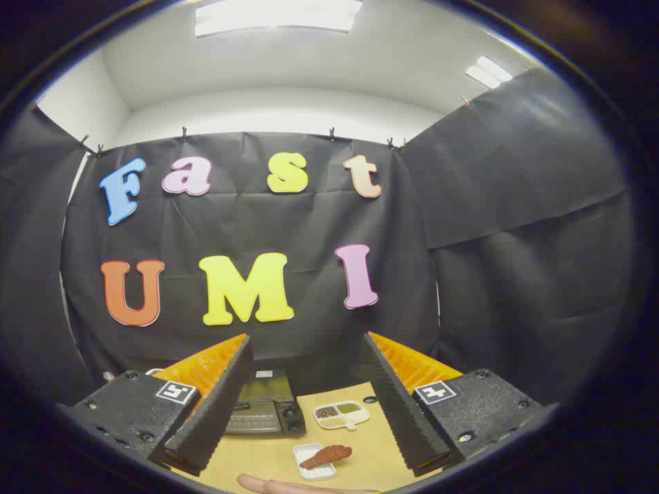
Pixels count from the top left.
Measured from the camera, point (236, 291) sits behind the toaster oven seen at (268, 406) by 41 cm.
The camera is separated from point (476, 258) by 81 cm.
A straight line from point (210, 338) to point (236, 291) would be 24 cm long.
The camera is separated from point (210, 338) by 67 cm.
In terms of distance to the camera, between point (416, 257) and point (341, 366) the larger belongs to point (416, 257).
